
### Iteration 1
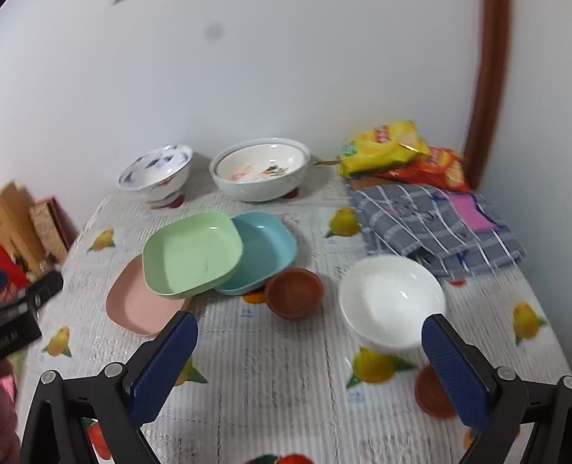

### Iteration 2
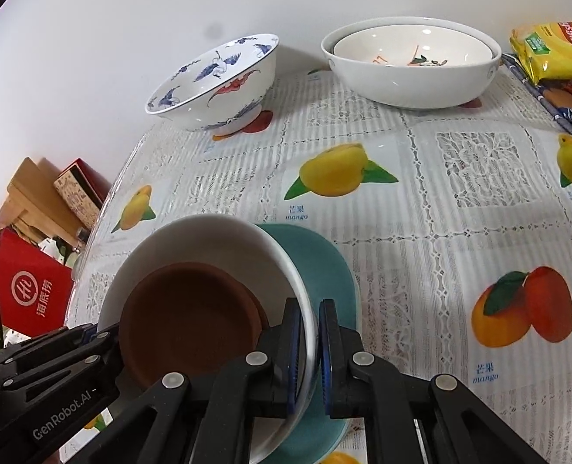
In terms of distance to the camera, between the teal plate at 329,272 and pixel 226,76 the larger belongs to pixel 226,76.
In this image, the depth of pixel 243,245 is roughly 13.0 cm.
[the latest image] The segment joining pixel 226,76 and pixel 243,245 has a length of 32.5 cm.
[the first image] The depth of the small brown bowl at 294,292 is 33.6 cm.
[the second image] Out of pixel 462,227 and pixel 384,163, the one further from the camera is pixel 384,163.
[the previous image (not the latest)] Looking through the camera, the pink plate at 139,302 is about 35.4 cm away.
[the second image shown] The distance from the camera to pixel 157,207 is 27.8 cm.
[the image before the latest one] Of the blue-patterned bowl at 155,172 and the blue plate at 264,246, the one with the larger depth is the blue-patterned bowl.
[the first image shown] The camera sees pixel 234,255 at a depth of 34.8 cm.
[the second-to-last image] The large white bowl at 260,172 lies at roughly 57.5 cm from the camera.
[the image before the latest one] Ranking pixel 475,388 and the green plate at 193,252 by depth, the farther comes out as the green plate at 193,252.
